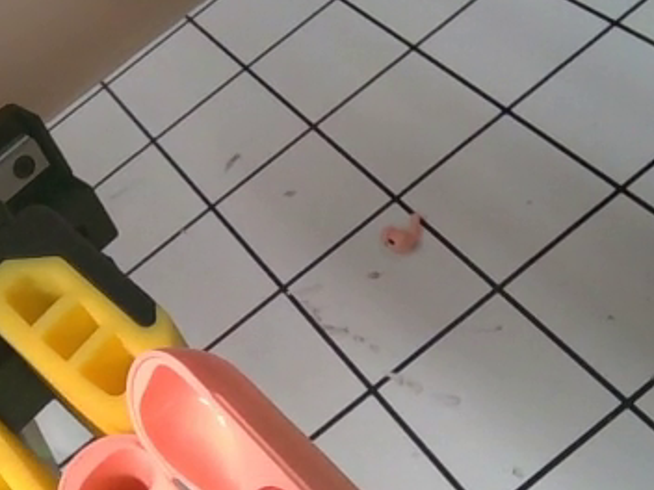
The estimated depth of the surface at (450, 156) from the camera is 53.0 cm.
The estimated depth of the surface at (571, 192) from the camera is 49.1 cm.
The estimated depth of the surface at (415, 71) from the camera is 58.1 cm.
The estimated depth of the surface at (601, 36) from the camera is 55.4 cm.
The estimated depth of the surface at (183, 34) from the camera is 68.2 cm.
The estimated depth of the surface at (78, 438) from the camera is 48.4 cm.
